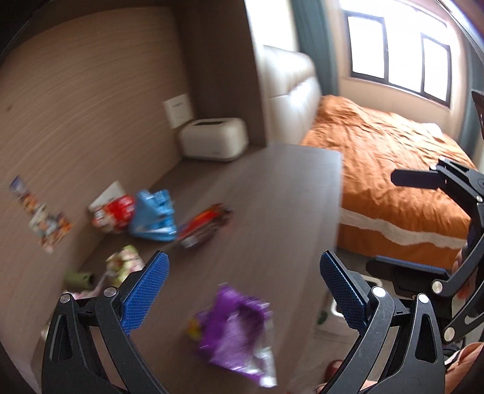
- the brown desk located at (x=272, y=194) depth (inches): 14
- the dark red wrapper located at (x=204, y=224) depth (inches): 11
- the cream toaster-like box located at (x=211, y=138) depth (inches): 17
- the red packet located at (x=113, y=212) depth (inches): 12
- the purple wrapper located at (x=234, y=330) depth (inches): 6
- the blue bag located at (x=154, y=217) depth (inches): 11
